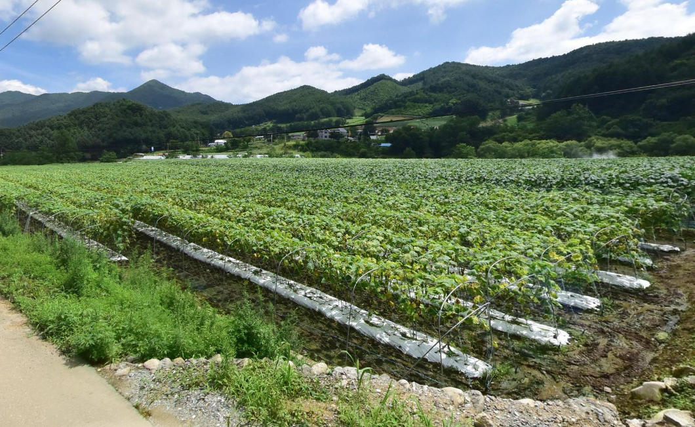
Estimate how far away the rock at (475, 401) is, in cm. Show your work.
Opposite edges: (470, 390), (482, 411)
Real size: about 26.2 cm
Size in the image = sqrt((482 - 470)^2 + (411 - 390)^2) = 24 px
Focal length: about 330 px
Distance from the camera = focal length * real size / size in the image = 330 * 26.2 / 24 = 360.2 cm
